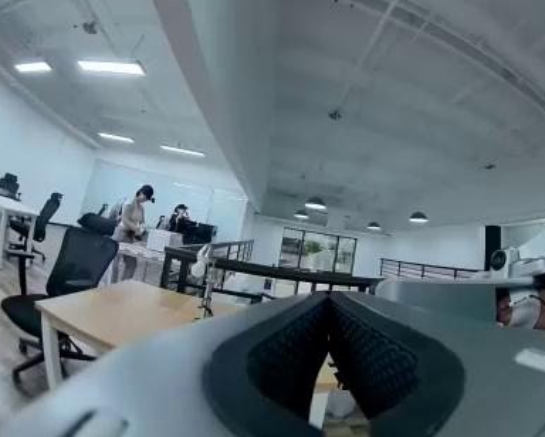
I need to know which of the surface at [447, 263] and the surface at [159, 81] is farther from the camera. Tell me briefly.
The surface at [447, 263], I'd say.
Is the surface at [389, 126] in excess of 8 feet from the lens?
Yes
How much distance separates the camera from the surface at [415, 94]? Roughly is fine. Answer in a sentence.
Its depth is about 8 feet.
Can you tell how far the surface at [203, 47] is from the camera? Roughly is fine. Answer in a sentence.
That's 3 feet.
